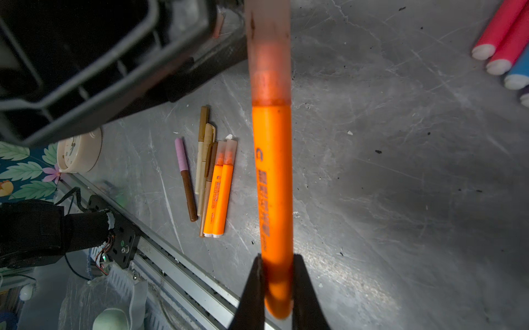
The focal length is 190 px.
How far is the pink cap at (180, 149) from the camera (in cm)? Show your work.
Physical size ≈ 5.7 cm
Edges: (178, 138), (184, 170)
Size in pixels = √((184 - 178)² + (170 - 138)²) = 33 px
Depth = focal length · physical size / size in pixels = 190 · 5.7 / 33 = 32.8 cm
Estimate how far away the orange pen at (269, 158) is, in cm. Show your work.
Physical size ≈ 1.4 cm
Edges: (255, 159), (291, 158)
Size in pixels = √((291 - 255)² + (159 - 158)²) = 36 px
Depth = focal length · physical size / size in pixels = 190 · 1.4 / 36 = 7.4 cm
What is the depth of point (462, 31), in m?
0.182
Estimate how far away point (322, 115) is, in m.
0.231
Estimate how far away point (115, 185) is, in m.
0.410
